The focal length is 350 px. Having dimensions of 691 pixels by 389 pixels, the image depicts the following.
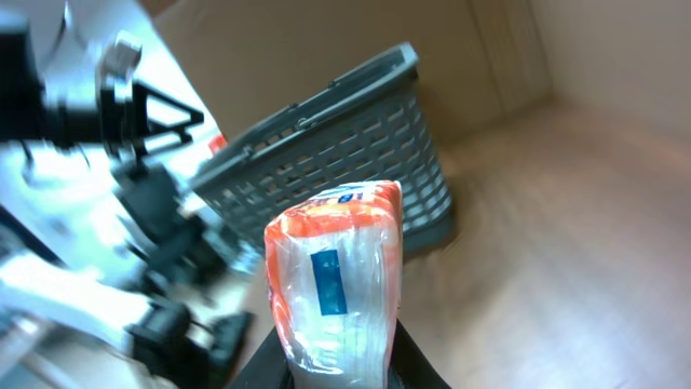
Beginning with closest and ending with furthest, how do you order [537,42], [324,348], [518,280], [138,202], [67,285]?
[324,348]
[518,280]
[67,285]
[537,42]
[138,202]

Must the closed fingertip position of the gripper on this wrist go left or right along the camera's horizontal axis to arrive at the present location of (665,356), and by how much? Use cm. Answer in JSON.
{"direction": "right", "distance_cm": 28.0}

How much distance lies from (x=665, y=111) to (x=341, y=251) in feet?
2.176

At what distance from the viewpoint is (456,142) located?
87.5 cm

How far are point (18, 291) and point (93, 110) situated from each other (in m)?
0.274

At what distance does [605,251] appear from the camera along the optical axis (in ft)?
1.361

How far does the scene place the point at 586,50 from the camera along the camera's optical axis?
631mm

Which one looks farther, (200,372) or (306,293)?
(200,372)

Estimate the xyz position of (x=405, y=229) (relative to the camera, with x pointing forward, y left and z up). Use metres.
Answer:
(0.572, -0.103, -0.059)

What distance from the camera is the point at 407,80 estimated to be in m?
0.458

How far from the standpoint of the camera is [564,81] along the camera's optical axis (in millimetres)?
771

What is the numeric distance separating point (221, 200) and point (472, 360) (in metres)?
0.418

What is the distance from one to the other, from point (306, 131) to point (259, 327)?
14.70 inches

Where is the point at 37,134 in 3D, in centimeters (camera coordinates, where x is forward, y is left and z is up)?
(35.3, 31.1, 6.0)

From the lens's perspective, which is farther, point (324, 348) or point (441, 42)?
point (441, 42)

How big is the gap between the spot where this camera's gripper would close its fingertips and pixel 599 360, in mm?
352

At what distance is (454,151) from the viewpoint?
2.758 ft

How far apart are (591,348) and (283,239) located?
389 mm

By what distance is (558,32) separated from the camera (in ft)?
2.307

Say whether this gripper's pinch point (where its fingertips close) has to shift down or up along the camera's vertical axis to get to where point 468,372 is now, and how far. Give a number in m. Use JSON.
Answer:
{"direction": "down", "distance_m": 0.157}

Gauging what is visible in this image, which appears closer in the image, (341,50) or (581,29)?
(581,29)

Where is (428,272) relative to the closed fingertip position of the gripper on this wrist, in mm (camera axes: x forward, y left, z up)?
(438, -131, -86)

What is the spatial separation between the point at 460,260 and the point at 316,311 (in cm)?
49.0

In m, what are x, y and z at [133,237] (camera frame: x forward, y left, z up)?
(2.330, 1.399, -0.294)

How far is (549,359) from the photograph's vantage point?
34.4 cm

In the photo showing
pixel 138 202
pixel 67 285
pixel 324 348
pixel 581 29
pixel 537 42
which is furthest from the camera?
pixel 138 202

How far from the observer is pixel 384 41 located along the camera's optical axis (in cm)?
83.1
